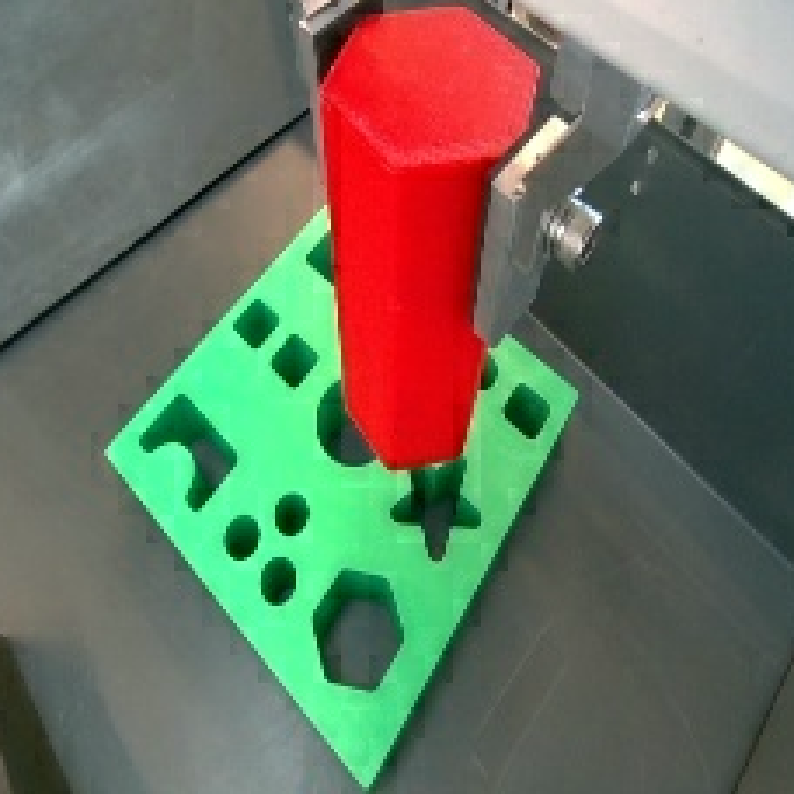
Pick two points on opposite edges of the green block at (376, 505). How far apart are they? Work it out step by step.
True span ≈ 22.3 cm
Edges: (200, 348), (473, 591)
Span in pixels = √((473 - 200)² + (591 - 348)²) = 365 px
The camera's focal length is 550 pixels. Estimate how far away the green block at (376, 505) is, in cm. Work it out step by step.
Distance = focal length × true span / span in pixels = 550 × 22.3 / 365 = 33.6 cm
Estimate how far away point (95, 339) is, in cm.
45.1
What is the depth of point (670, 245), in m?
0.35
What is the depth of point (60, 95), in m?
0.44
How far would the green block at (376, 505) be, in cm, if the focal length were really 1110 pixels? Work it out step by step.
Distance = focal length × true span / span in pixels = 1110 × 22.3 / 365 = 67.8 cm
